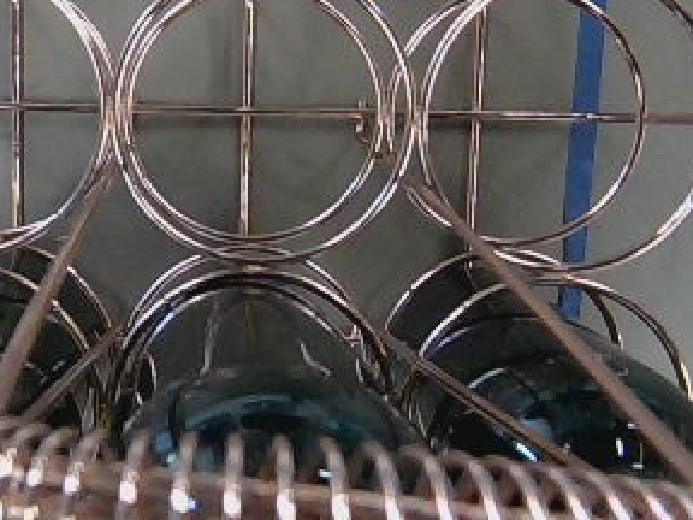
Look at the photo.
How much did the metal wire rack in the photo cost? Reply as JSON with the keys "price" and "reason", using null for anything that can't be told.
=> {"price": null, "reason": "The photo doesn't show what the rack cost."}
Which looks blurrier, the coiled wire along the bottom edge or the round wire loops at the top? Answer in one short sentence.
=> The coiled wire along the bottom edge looks blurrier.
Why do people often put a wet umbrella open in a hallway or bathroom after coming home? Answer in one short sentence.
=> Leaving it open lets the fabric dry so it doesn't get musty or mouldy.
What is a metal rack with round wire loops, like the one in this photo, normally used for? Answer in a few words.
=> Holding and storing bottles
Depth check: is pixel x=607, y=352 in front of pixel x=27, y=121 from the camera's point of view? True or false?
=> True
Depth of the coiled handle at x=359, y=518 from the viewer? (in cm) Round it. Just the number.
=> 12
